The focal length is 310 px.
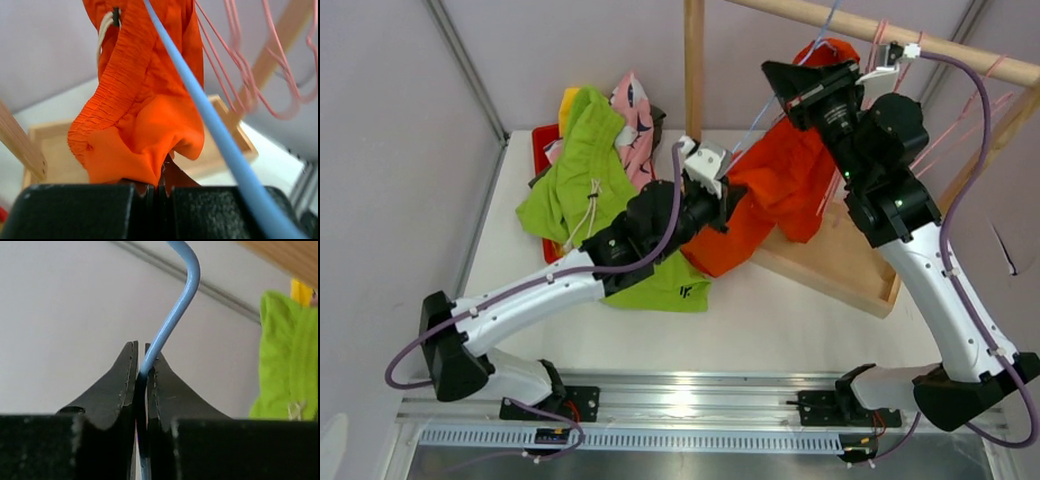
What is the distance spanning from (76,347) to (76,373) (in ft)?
0.222

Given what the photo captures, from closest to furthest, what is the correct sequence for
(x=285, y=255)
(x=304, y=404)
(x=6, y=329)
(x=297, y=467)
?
(x=297, y=467) → (x=285, y=255) → (x=304, y=404) → (x=6, y=329)

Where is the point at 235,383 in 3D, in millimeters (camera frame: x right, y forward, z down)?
(232, 973, 63)

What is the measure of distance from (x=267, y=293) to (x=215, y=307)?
1.260 feet

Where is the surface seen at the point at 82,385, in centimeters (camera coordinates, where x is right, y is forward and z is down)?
(-20.7, 82.9, 6.2)

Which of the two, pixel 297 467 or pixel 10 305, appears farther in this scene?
pixel 10 305

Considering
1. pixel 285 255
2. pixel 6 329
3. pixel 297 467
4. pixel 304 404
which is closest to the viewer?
pixel 297 467

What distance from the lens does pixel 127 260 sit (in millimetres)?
903

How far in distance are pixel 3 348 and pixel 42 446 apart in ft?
2.757

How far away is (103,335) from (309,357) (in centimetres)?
51.8

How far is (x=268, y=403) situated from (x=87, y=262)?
1.997ft

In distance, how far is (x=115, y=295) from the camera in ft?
2.890

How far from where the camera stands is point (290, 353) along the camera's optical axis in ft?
1.972

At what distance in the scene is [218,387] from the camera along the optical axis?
95.2cm

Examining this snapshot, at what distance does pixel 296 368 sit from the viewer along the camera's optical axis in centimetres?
59.9

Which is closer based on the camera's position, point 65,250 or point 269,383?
point 269,383

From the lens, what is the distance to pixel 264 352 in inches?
24.60

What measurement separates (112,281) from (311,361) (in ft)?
1.854

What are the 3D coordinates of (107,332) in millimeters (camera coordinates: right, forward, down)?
(-148, 863, -86)

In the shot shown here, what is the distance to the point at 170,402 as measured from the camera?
0.084 meters

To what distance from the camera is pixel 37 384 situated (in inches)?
31.26

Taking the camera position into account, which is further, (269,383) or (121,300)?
(121,300)

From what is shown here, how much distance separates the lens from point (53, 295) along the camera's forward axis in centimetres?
82.6
